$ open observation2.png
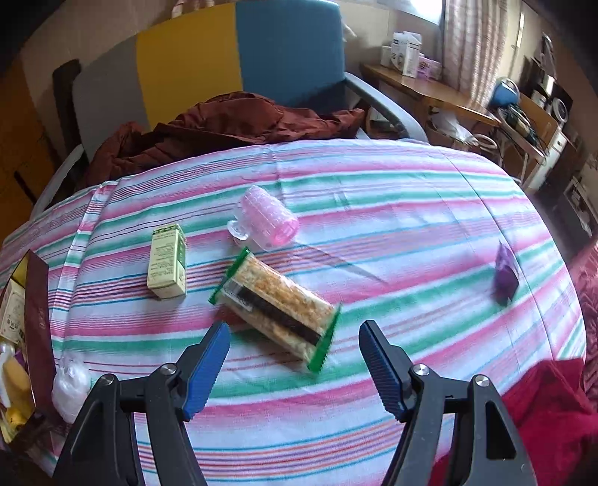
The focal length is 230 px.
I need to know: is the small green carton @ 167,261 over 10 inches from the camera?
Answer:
no
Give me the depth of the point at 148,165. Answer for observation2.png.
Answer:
14.6 inches
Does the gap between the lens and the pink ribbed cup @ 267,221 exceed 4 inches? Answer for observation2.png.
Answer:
yes
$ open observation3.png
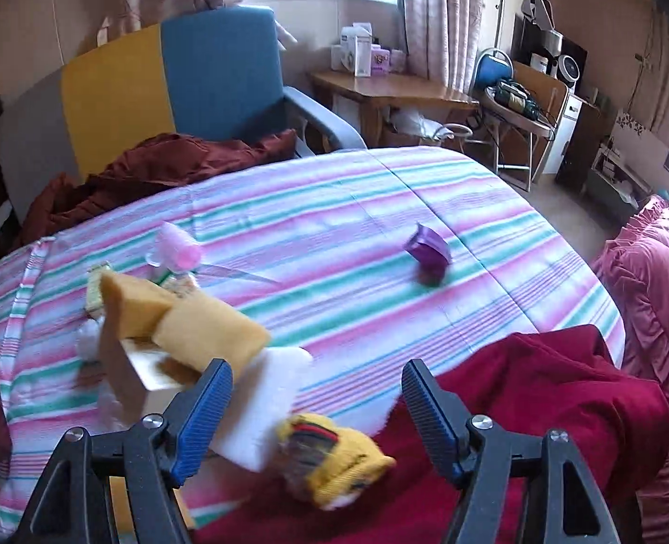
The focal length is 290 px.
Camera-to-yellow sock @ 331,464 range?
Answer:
5.9 inches
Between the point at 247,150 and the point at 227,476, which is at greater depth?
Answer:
the point at 247,150
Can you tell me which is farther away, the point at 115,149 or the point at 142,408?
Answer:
the point at 115,149
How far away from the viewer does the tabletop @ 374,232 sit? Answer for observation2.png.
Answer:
9.6 inches
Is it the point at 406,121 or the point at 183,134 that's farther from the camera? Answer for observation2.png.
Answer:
the point at 406,121
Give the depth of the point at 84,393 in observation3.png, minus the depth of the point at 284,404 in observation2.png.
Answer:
1.6 inches
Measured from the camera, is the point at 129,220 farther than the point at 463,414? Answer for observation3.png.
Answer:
yes
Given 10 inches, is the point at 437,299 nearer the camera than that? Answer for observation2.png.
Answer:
yes
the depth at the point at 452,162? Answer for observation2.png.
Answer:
13.1 inches
